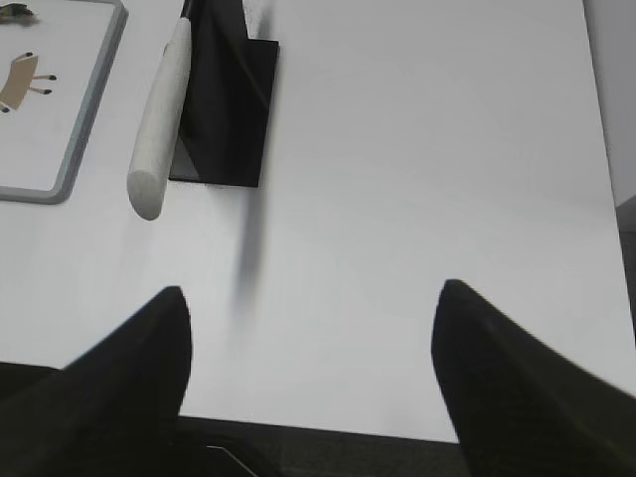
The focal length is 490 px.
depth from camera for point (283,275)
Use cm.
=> 39.2 cm
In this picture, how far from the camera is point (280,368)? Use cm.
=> 36.7 cm
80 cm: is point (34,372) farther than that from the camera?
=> No
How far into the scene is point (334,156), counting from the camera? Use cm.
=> 43.1 cm
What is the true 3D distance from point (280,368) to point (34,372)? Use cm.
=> 18.3 cm
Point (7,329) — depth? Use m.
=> 0.377 m
